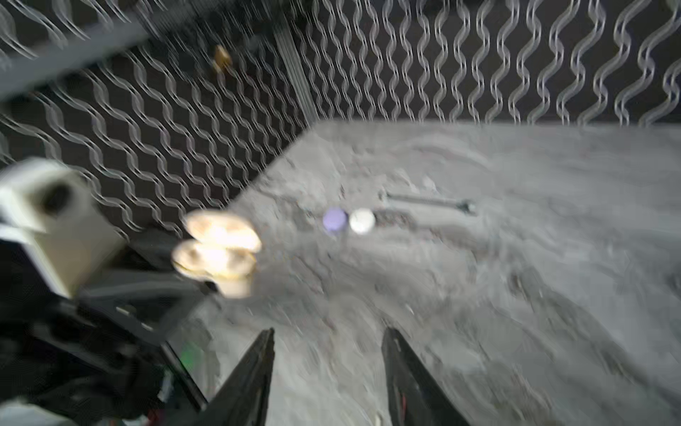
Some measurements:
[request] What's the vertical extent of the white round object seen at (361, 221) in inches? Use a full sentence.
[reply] As it sits, the white round object seen at (361, 221) is 0.9in tall.
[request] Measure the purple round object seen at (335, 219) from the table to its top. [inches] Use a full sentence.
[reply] In this pose, the height of the purple round object seen at (335, 219) is 0.8in.
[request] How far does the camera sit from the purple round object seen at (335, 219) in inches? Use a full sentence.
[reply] The purple round object seen at (335, 219) lies at roughly 18.6in from the camera.
